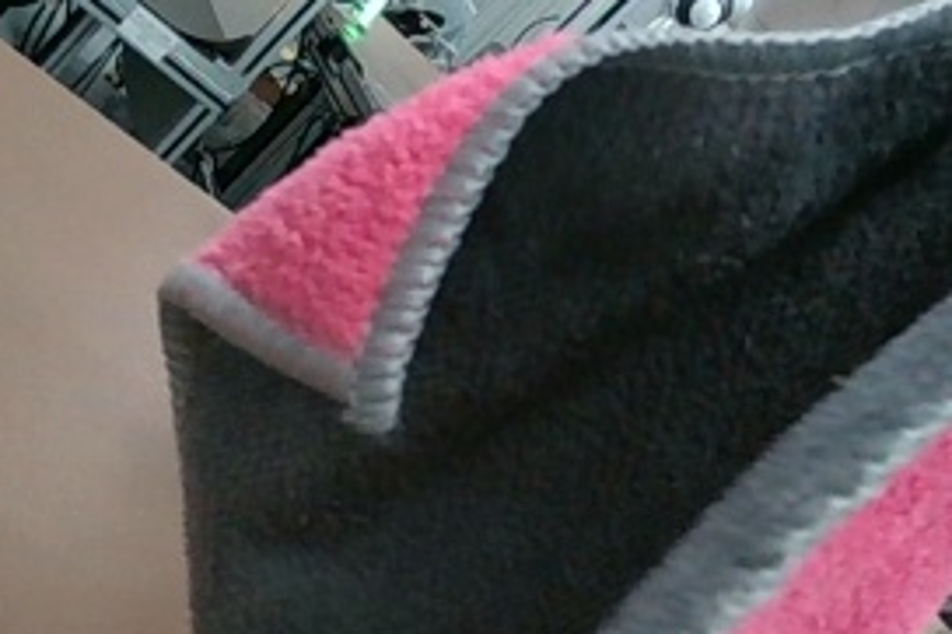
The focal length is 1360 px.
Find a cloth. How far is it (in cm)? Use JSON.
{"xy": [610, 401], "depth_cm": 19.4}
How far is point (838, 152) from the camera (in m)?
0.19
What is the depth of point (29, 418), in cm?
87.3
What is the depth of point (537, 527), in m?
0.20
